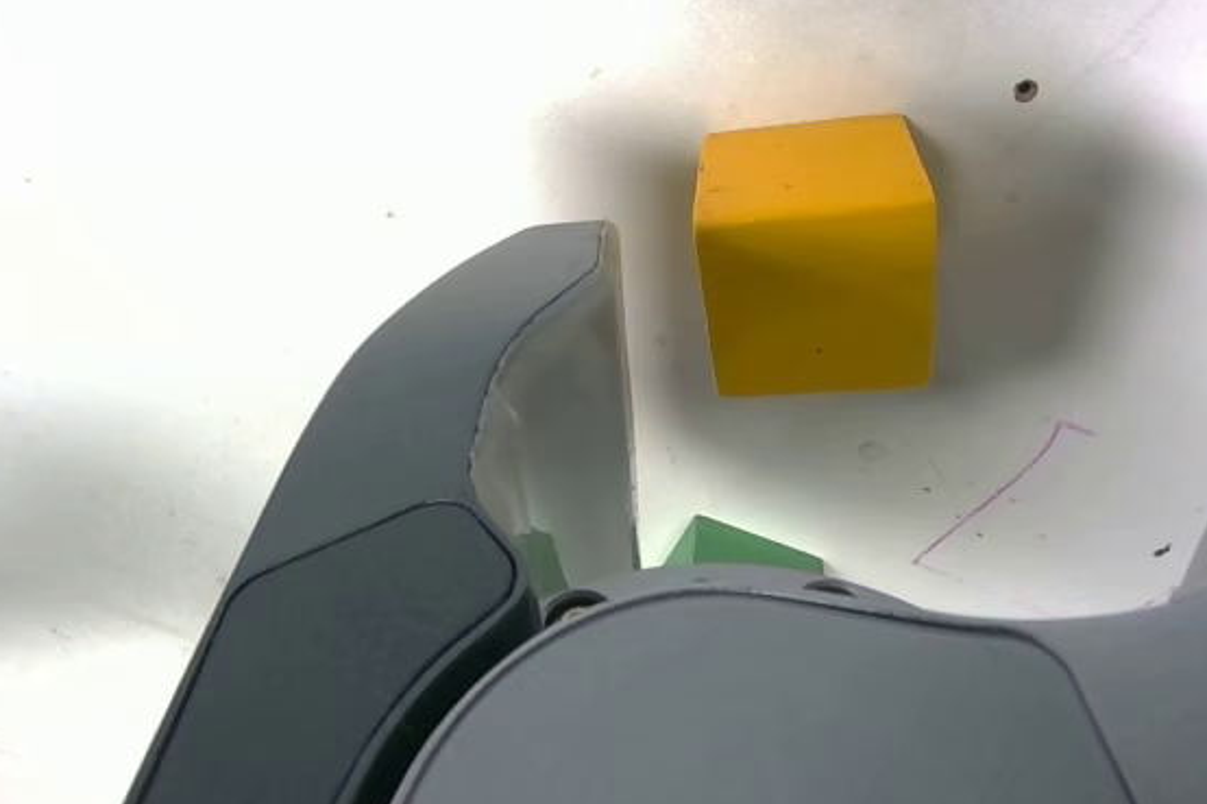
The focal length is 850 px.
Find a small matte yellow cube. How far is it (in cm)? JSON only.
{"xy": [815, 229], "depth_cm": 14.5}
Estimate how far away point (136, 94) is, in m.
0.194
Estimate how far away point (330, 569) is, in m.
0.071
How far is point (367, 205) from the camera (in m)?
0.202
